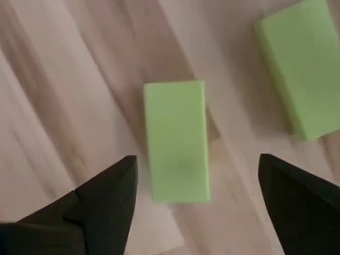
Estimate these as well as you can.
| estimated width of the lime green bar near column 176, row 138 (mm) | 31 |
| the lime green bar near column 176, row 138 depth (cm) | 13.9 |
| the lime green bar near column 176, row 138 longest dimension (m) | 0.062 |
